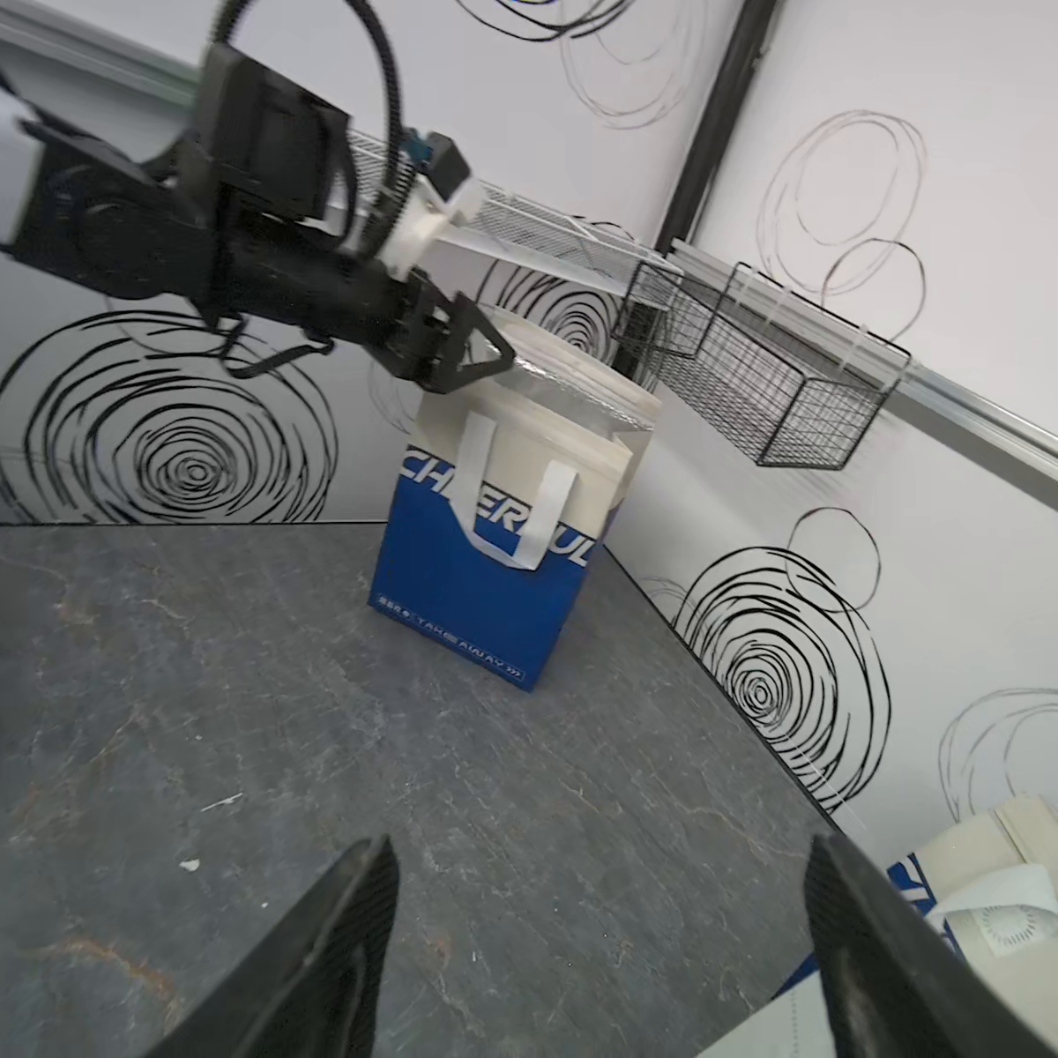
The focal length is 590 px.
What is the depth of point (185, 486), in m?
0.68
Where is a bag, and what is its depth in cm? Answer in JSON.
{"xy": [524, 453], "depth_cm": 53.8}
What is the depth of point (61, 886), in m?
0.36
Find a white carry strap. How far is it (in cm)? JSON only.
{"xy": [476, 435], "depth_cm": 52.7}
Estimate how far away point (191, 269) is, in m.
0.31
